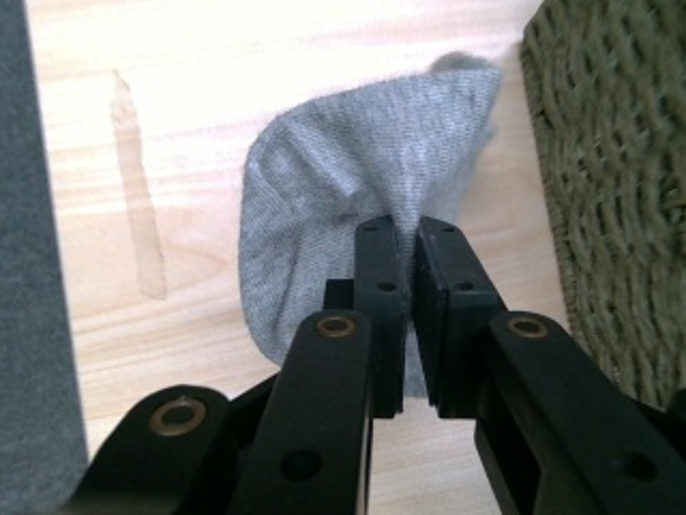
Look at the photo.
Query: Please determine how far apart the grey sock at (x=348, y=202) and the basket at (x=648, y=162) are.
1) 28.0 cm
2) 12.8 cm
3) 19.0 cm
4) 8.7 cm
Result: 4)
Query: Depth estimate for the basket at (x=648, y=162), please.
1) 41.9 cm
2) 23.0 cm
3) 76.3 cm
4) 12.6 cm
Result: 4)
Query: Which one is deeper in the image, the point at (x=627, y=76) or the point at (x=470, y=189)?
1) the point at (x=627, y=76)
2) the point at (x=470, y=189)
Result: 2)
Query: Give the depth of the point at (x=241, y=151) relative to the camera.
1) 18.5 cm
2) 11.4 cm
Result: 1)
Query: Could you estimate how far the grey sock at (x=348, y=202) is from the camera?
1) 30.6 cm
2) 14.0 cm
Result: 2)
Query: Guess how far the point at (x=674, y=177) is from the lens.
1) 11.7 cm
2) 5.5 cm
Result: 1)
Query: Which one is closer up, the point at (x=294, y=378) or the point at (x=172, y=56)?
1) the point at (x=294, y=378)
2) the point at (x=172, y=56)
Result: 1)
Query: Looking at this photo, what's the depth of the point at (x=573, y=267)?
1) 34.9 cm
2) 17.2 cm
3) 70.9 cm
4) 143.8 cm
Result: 2)
